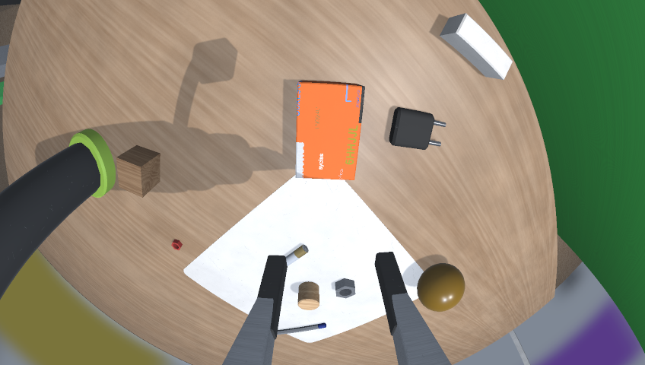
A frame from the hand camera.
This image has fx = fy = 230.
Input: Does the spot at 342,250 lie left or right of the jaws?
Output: Right
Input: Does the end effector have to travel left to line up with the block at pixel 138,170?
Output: Yes
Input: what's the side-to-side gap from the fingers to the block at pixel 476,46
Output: 11.8cm to the right
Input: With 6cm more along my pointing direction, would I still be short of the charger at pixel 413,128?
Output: Yes
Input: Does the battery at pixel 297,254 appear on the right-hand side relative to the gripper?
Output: No
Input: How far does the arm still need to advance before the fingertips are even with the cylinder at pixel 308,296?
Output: 9.7cm
